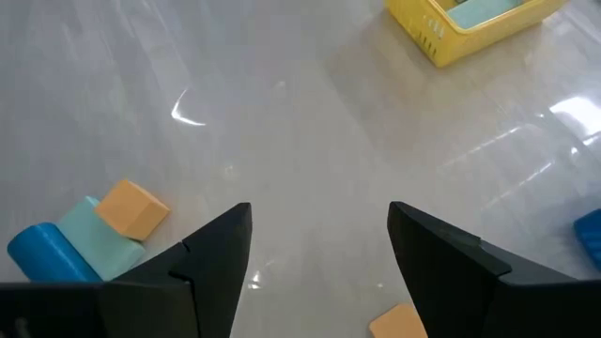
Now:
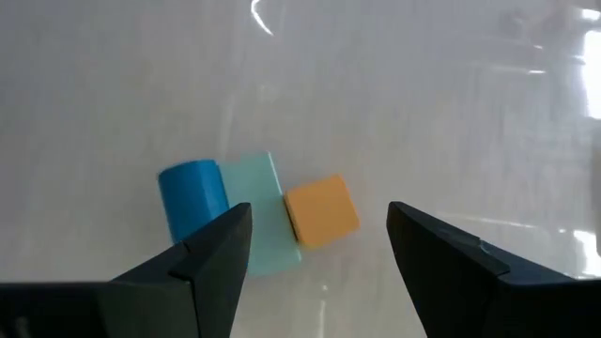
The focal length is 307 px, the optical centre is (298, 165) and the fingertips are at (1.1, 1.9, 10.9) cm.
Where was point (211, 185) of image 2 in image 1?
[57, 243]
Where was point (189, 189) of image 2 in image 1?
[39, 251]
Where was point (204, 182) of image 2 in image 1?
[51, 242]
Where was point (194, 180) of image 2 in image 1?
[41, 242]
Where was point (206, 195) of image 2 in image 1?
[59, 252]
